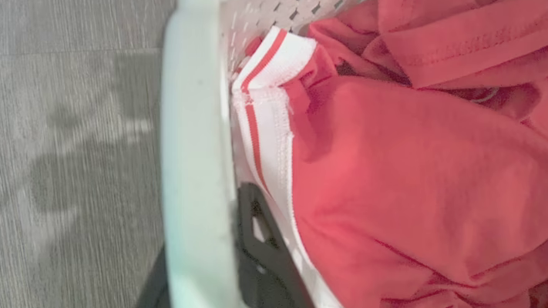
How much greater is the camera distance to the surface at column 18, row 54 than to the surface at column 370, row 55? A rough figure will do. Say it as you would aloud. ten centimetres
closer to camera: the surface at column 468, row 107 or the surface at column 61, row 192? the surface at column 468, row 107
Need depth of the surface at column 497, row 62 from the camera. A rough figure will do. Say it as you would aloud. sixteen centimetres
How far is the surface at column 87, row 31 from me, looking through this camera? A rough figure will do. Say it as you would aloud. twenty-nine centimetres
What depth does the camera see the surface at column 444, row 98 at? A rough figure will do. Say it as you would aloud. sixteen centimetres
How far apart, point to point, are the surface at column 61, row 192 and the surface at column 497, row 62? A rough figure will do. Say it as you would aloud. thirty centimetres
